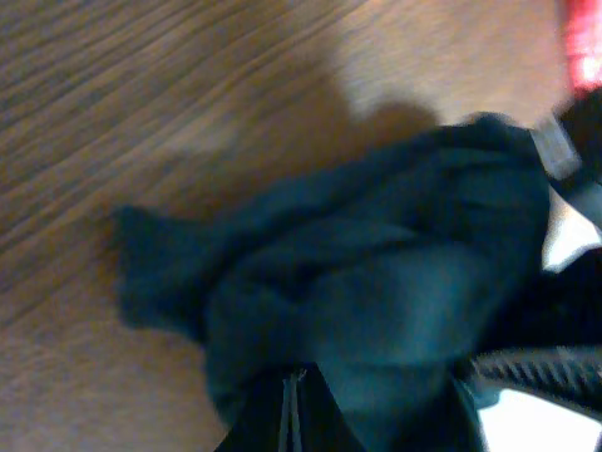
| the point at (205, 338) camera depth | 4.5 inches. |
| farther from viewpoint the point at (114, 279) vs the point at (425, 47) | The point at (425, 47). |
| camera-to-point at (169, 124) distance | 4.3 inches. |
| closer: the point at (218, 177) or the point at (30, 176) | The point at (30, 176). |
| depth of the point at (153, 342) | 4.4 inches. |
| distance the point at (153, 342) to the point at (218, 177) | 2.0 inches. |
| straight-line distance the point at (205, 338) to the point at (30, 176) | 2.3 inches. |
